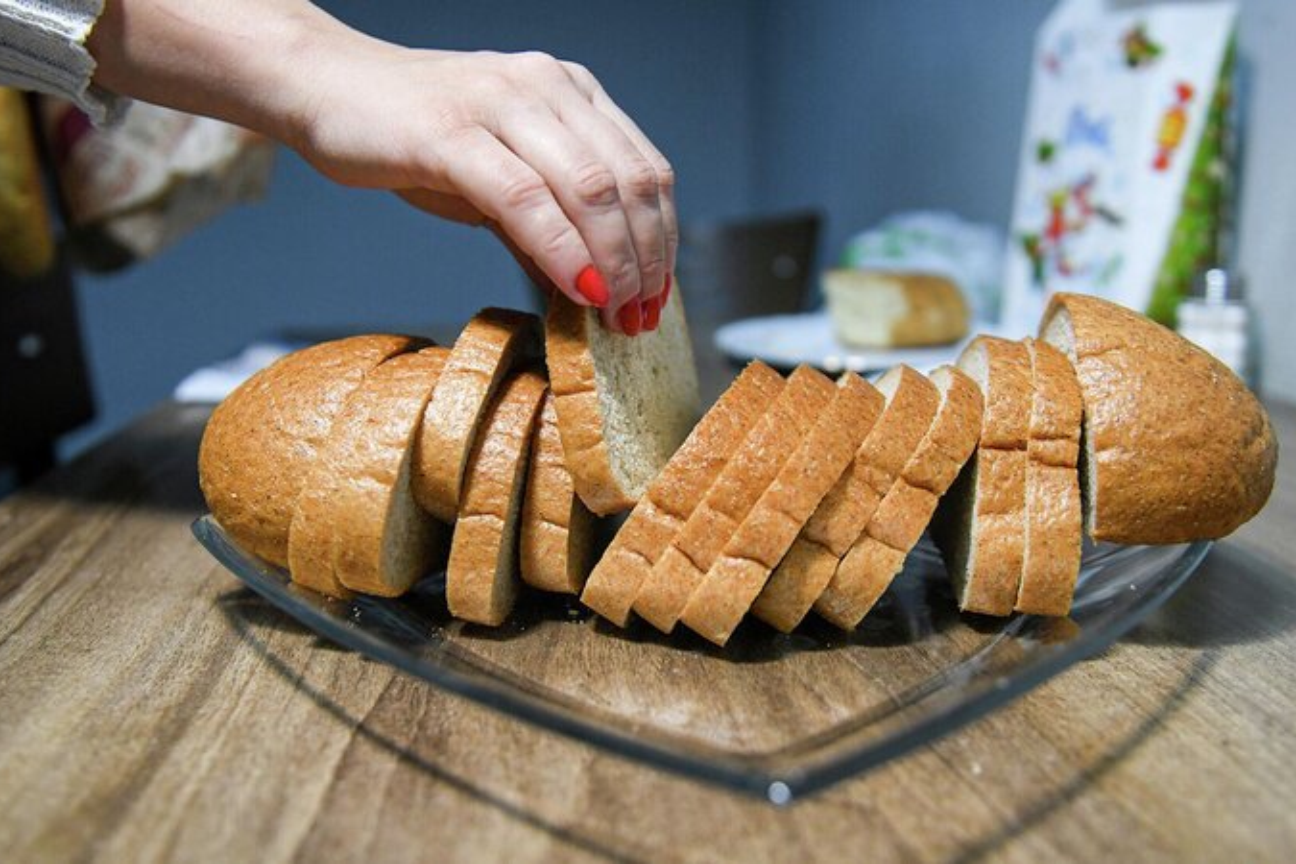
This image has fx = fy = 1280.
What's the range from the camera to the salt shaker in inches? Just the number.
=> 29.7
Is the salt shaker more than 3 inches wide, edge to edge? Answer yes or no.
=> No.
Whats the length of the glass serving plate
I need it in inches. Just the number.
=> 11.8
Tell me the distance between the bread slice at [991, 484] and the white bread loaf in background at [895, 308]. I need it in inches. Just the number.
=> 16.5
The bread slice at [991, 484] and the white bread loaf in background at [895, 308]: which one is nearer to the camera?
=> bread slice
